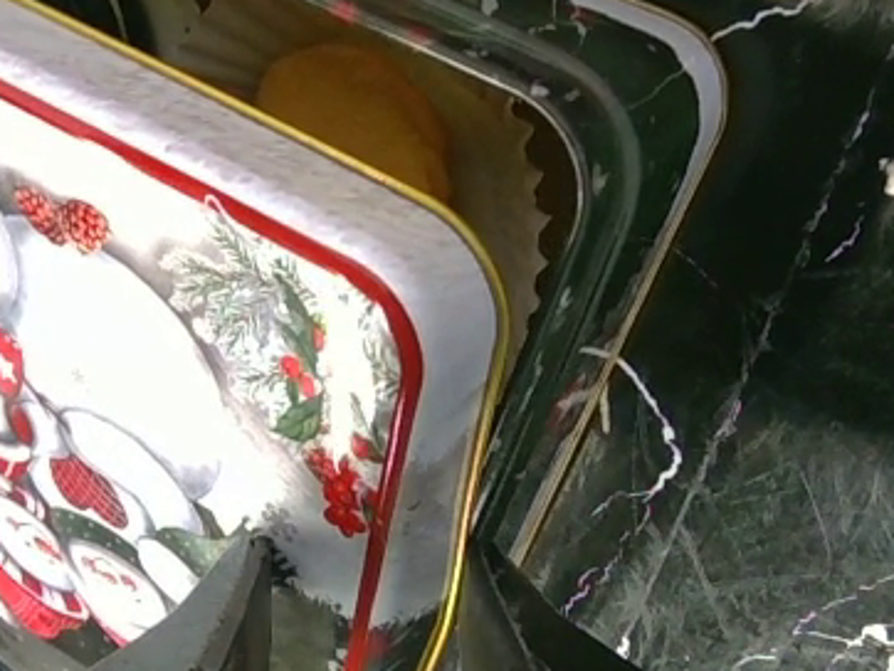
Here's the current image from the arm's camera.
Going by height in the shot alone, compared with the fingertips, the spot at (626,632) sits lower.
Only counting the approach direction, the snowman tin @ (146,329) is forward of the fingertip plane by 1.8 centimeters.
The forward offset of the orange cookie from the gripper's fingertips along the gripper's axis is 5.3 centimeters.
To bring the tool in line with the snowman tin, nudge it left.
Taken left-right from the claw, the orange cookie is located 0.3 centimeters to the left.
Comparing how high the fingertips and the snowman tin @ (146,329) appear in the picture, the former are lower.
